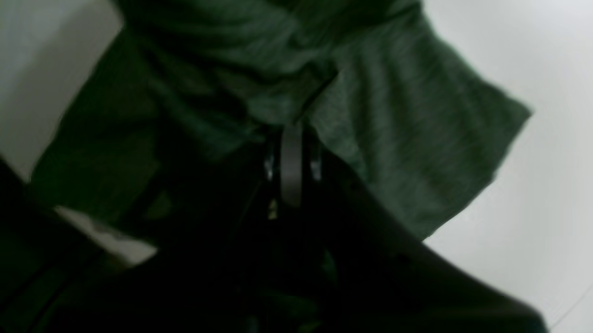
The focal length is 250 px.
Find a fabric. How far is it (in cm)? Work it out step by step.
Pixel: (410, 118)
Edges: (71, 106), (523, 123)
Size in the image = √((523 − 71)² + (123 − 106)²) = 452 px
Physical size ≈ 25.6 cm
Depth = focal length × physical size / size in the image = 250 × 25.6 / 452 = 14.2 cm
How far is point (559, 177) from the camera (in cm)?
15.9
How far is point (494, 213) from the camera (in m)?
0.163
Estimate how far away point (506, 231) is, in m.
0.166
